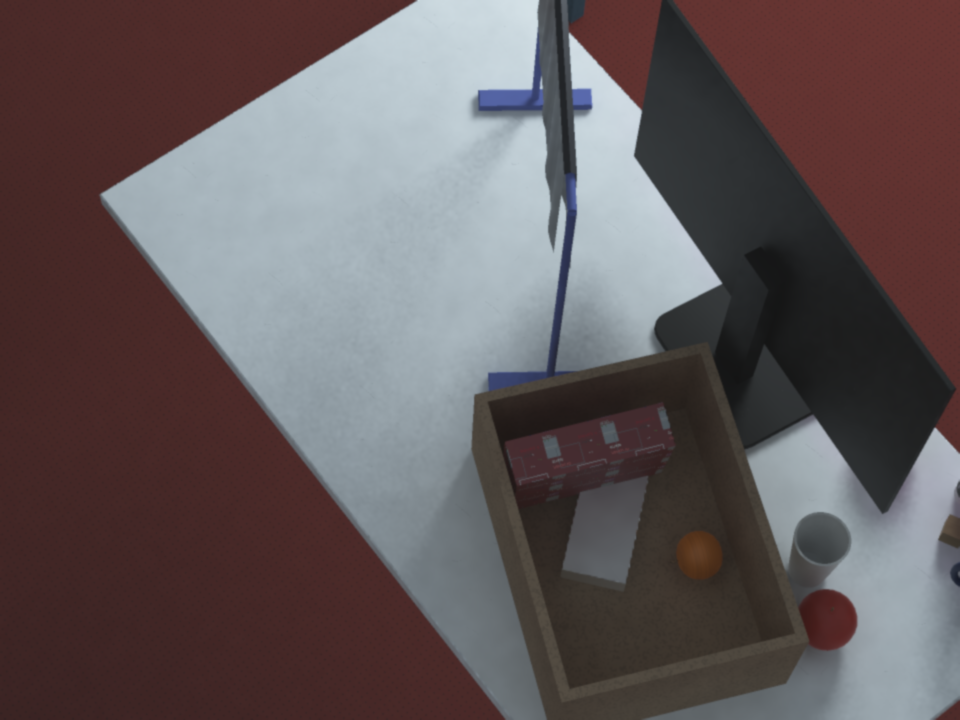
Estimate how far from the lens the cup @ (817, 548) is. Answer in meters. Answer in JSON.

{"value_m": 2.62}

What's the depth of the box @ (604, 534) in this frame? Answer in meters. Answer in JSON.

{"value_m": 2.61}

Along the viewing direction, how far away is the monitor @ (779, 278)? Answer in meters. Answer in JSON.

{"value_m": 2.49}

